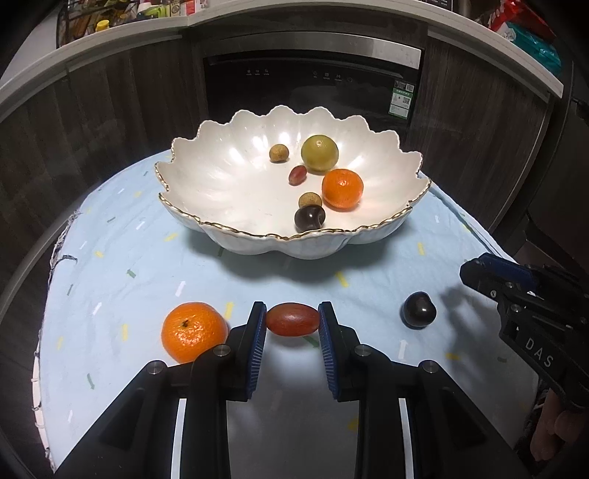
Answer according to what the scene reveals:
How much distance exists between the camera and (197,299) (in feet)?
0.555

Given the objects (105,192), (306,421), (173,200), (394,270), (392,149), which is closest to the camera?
(306,421)

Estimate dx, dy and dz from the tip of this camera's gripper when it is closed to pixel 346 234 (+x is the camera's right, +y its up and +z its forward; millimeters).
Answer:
(34, 44, 2)

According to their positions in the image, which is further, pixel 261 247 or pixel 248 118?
pixel 248 118

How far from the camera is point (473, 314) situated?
6.06 inches

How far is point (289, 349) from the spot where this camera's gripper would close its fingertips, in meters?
0.038

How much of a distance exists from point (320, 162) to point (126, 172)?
1.132 feet

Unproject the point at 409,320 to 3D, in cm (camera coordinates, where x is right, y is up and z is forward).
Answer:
(9.0, -5.3, 14.9)

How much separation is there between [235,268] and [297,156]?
0.201m

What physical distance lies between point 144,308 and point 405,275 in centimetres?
23.3

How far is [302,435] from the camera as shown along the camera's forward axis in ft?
0.349

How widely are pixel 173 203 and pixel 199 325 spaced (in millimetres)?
96

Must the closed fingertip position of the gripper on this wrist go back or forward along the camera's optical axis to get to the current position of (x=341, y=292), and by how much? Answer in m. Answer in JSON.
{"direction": "forward", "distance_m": 0.047}

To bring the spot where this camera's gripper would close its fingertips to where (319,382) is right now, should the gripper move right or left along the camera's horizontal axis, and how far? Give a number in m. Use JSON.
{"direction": "right", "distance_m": 0.019}

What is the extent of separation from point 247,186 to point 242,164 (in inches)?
1.96

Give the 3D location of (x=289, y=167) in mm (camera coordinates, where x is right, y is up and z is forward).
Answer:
(-2, 112, 290)

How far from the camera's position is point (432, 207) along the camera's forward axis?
24.9 cm

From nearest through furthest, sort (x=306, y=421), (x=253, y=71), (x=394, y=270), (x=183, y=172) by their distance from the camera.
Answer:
(x=306, y=421)
(x=394, y=270)
(x=183, y=172)
(x=253, y=71)

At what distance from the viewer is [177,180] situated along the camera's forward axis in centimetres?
20.3

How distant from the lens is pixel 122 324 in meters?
0.147

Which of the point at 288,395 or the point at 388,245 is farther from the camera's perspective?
the point at 388,245

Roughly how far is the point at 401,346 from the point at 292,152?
28.4 centimetres

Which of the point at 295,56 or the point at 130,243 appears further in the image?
the point at 295,56

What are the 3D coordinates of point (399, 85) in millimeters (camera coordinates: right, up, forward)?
(228, 346, 338)

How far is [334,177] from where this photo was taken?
0.718ft

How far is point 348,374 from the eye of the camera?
6.9 centimetres

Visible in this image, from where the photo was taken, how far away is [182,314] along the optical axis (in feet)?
0.419
